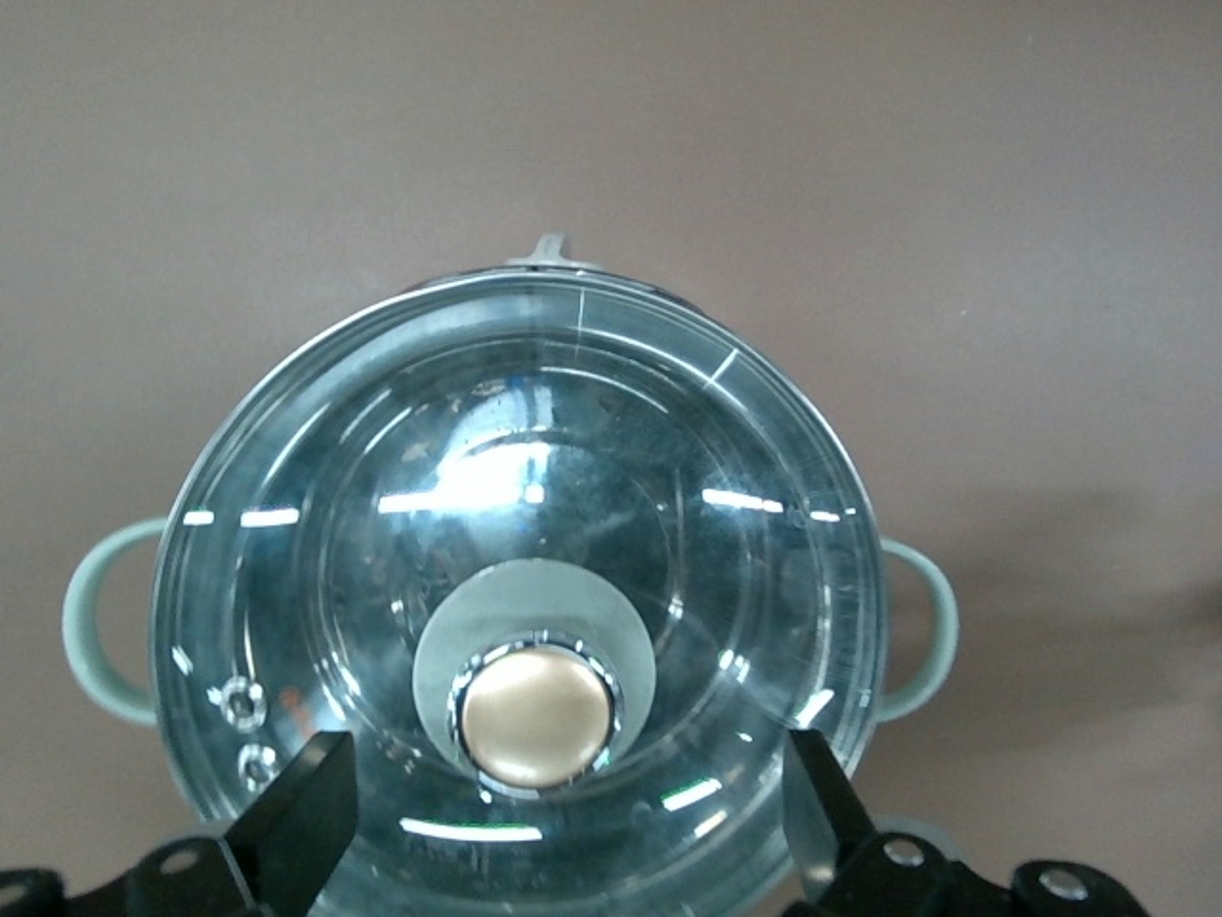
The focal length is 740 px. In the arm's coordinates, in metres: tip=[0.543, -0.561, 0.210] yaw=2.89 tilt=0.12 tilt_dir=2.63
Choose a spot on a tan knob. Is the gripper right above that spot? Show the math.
Tan knob: at (537, 705)
Spot straight below the gripper: (564, 690)
Error right in the picture ≈ -0.007 m
Error up in the picture ≈ -0.003 m
Picture right, in the arm's axes = (cos(yaw), sin(yaw)) = (cos(2.89), sin(2.89)) = (-0.969, 0.249)
Picture up, in the arm's axes = (-sin(yaw), cos(yaw)) = (-0.249, -0.969)
Move = error right * picture right + error up * picture up = -0.007 * (-0.969, 0.249) + (-0.003) * (-0.249, -0.969) = (0.008, 0.001) m
Target = tip + move = (0.543, -0.561) + (0.008, 0.001) = (0.551, -0.560) m
Length of the move = sqrt(0.008^2 + 0.001^2) = 0.008 m
Lined up (within 0.02 m)? 0.008 < 0.02, so yes
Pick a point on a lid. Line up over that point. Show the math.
Lid: at (524, 533)
Spot straight below the gripper: (564, 690)
Error right in the picture ≈ -0.009 m
Error up in the picture ≈ 0.029 m
Picture right, in the arm's axes = (cos(yaw), sin(yaw)) = (cos(2.89), sin(2.89)) = (-0.969, 0.249)
Picture up, in the arm's axes = (-sin(yaw), cos(yaw)) = (-0.249, -0.969)
Move = error right * picture right + error up * picture up = -0.009 * (-0.969, 0.249) + 0.029 * (-0.249, -0.969) = (0.001, -0.030) m
Target = tip + move = (0.543, -0.561) + (0.001, -0.030) = (0.544, -0.591) m
Length of the move = sqrt(0.001^2 + (-0.030)^2) = 0.030 m
Already lined up (within 0.02 m)? 0.030 >= 0.02, so no
